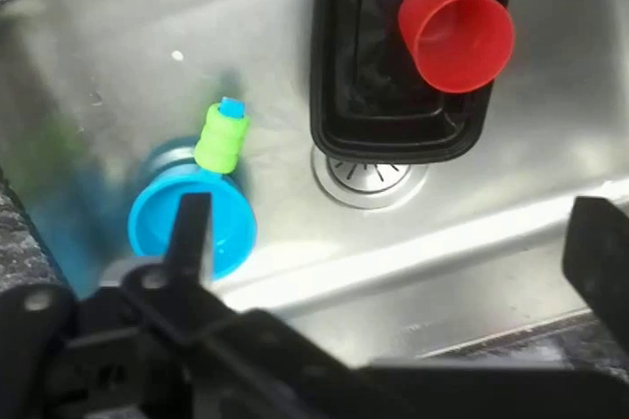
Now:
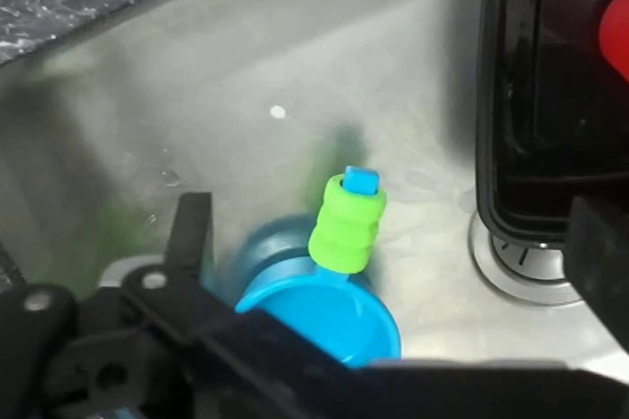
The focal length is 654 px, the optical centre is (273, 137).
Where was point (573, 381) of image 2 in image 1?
on the gripper
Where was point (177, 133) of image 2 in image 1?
[102, 66]
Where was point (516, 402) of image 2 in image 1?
on the gripper
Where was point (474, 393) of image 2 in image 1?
on the gripper
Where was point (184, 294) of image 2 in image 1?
on the gripper
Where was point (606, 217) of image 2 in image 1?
on the gripper
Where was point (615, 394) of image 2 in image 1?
on the gripper
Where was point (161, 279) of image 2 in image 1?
on the gripper
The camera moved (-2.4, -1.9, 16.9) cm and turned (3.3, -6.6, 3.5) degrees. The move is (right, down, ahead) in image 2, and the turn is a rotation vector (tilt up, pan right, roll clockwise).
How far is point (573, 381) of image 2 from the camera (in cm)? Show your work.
In image 1: it moves with the camera, so can't triangulate
Estimated depth ≈ 9.3 cm
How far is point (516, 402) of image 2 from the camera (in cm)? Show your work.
In image 1: it moves with the camera, so can't triangulate
Estimated depth ≈ 8.9 cm
